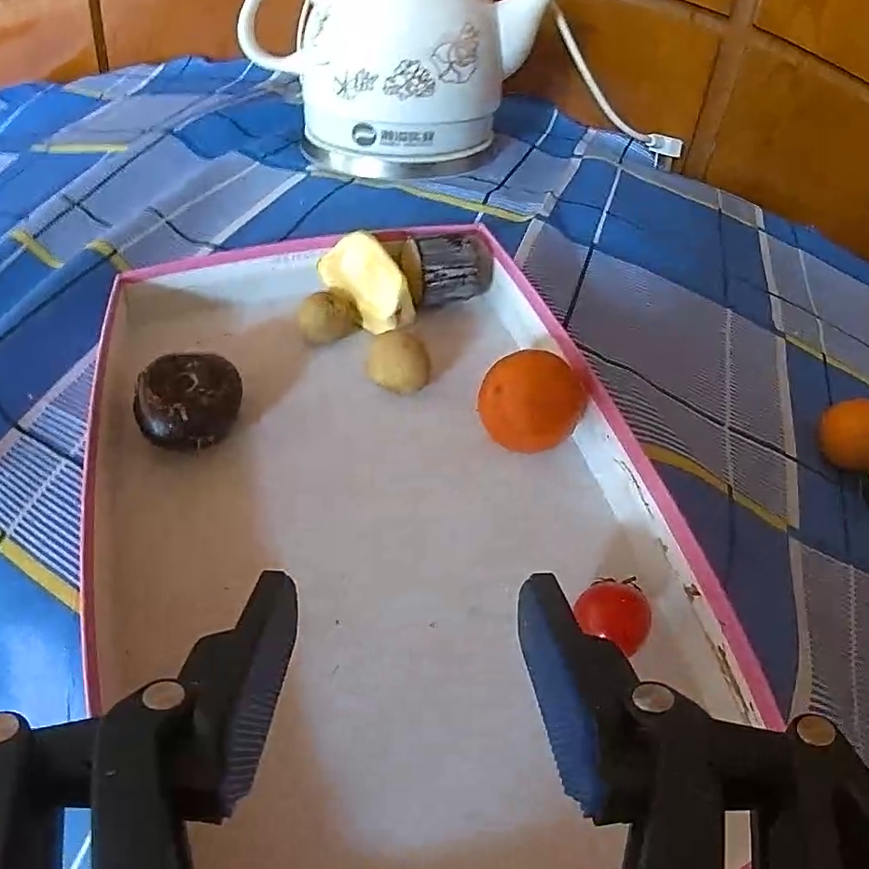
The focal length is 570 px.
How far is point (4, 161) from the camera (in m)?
0.43
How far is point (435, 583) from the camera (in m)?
0.19
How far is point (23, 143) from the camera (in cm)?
45.5
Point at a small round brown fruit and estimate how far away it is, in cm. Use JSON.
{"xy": [396, 354], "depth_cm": 22.9}
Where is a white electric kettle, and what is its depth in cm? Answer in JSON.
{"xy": [406, 56], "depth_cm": 31.1}
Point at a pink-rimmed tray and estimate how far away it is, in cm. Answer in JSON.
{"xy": [406, 847], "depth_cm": 13.3}
